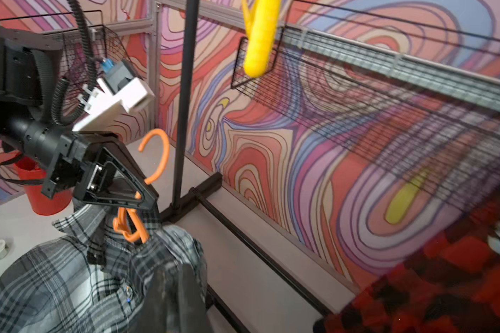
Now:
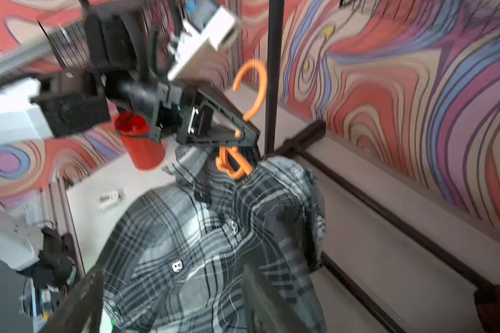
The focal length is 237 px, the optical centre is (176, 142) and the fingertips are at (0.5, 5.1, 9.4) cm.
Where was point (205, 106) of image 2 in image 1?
[109, 163]
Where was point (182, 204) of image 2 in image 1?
[74, 265]
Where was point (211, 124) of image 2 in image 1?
[113, 179]
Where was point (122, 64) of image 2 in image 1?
[22, 99]
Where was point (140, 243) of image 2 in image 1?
[16, 319]
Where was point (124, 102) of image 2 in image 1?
[15, 141]
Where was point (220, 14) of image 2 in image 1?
[134, 83]
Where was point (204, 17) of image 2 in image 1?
[119, 80]
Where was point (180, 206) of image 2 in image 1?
[71, 268]
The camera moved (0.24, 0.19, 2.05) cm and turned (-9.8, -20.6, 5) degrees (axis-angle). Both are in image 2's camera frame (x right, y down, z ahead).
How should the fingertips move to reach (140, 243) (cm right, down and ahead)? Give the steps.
Match in image 1: (16, 319)
Lens distortion: small
Corrected for the turn = (16, 319) rotated by (9.8, 20.6, -5) degrees = (139, 251)
Parallax in y = 251 - 243 = 8 px, too small to triangulate
Depth ≈ 29.8 cm
Right of the camera ≈ -4.4 cm
Down from the camera ≈ 11.8 cm
Offset = (right, down, depth) - fingertips = (-4.4, 11.8, 29.8) - (0.5, 5.1, 9.4) = (-4.9, 6.7, 20.4) cm
Would closing now pinch that exact spot? no
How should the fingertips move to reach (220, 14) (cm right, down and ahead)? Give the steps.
Match in image 1: (134, 83)
Lens distortion: small, but non-square pixels can throw off triangulation
Depth ≈ 23.0 cm
Right of the camera ≈ 4.3 cm
Down from the camera ≈ -11.6 cm
Offset = (right, down, depth) - fingertips = (4.3, -11.6, 23.0) - (0.5, 5.1, 9.4) = (3.8, -16.7, 13.6) cm
Would closing now pinch that exact spot? no
